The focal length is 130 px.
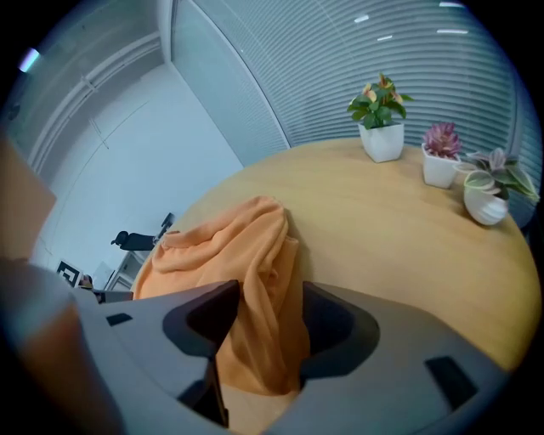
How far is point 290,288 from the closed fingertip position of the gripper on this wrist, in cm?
3.2

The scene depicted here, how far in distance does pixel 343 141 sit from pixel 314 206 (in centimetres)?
28.8

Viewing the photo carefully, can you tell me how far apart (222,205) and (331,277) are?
344 mm

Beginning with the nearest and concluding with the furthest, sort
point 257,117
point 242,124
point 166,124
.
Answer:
point 257,117, point 242,124, point 166,124

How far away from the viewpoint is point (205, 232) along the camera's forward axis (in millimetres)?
163

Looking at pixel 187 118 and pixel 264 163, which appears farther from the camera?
pixel 187 118

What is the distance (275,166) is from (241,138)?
3.594 ft

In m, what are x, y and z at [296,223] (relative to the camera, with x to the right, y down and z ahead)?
(0.039, 0.006, 0.183)

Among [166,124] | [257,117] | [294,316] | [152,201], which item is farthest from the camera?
[152,201]

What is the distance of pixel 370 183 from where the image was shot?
0.165m

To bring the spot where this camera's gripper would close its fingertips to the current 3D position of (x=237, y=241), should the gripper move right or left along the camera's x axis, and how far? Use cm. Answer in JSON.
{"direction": "left", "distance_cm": 2.6}

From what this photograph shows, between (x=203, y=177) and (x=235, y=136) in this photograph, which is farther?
(x=203, y=177)

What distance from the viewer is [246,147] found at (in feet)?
4.188

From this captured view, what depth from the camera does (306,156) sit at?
34.4 cm

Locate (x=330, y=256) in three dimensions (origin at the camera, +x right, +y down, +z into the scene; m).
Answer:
(0.065, 0.040, 0.126)

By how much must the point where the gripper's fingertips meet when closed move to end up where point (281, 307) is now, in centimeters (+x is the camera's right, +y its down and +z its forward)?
(1.9, 3.1, 0.0)

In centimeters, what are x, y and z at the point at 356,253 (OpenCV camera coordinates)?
(8.9, 3.5, 11.3)

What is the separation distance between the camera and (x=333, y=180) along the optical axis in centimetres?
21.1

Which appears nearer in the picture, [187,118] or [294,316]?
[294,316]

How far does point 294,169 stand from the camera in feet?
1.036

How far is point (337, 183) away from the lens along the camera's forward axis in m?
0.199

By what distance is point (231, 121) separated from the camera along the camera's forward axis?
1.070 metres

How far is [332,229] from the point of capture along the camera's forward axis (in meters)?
0.146

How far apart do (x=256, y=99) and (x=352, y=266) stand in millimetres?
1021

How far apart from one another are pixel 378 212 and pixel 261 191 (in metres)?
0.245

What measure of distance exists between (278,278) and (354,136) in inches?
26.60

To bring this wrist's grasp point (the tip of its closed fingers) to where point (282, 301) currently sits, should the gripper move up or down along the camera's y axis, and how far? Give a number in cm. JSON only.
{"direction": "down", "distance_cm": 2.5}
